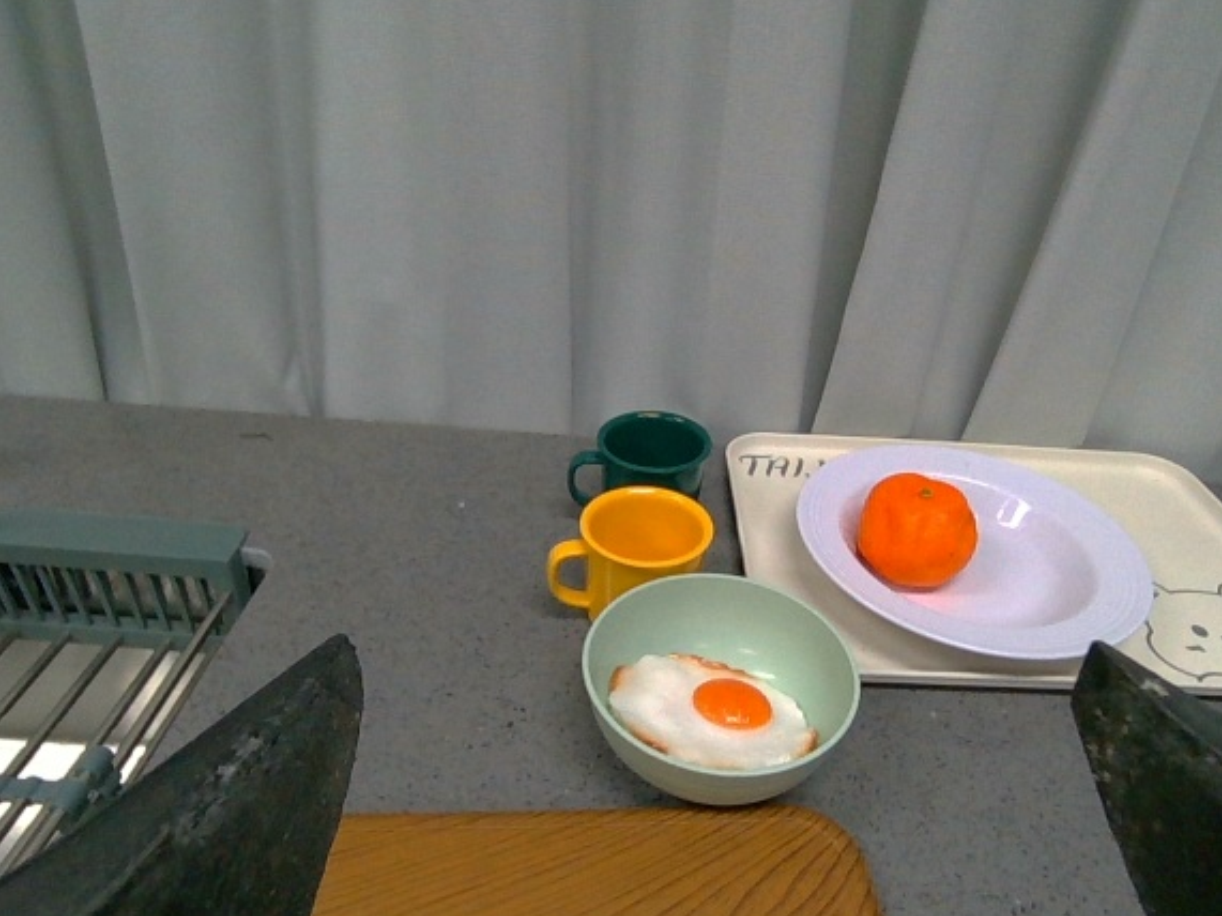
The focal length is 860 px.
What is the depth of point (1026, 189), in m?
0.60
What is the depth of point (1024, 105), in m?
0.56
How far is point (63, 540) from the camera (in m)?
0.56
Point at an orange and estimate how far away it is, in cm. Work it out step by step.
Position in the image: (917, 529)
Opposite edges: (861, 515), (975, 550)
Size in pixels = √((975 - 861)² + (550 - 515)²) = 119 px
True size ≈ 7.3 cm
Depth = focal length × true size / size in pixels = 860 × 7.3 / 119 = 52.8 cm
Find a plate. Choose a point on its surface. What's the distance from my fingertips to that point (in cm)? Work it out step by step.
Where the fingertips would meet: pixel (707, 691), depth ≈ 10.2 cm
Plate: pixel (1054, 583), depth ≈ 57.8 cm
Ahead = object depth - fingertip depth = 57.8 - 10.2 = 47.6 cm
Right of the fingertips ≈ 27.8 cm
Down from the fingertips ≈ 2.7 cm
Straight-line distance = √(ahead² + right² + down²) = √(47.6² + 27.8² + 2.7²) = 55.2 cm
